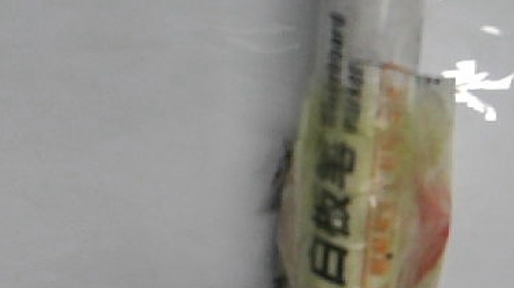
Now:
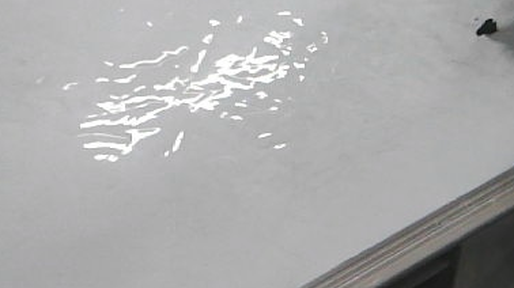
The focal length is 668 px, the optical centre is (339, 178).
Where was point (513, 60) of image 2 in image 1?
out of view
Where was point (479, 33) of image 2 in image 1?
out of view
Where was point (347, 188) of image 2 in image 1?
out of view
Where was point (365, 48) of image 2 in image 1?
out of view
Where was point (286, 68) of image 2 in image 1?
out of view
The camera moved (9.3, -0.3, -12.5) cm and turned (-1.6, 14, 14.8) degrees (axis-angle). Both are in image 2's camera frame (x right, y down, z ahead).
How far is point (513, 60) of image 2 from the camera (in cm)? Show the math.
In image 1: out of view, so can't triangulate
Depth ≈ 33.0 cm
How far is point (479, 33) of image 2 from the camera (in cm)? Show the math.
In image 1: out of view, so can't triangulate
Depth ≈ 32.1 cm
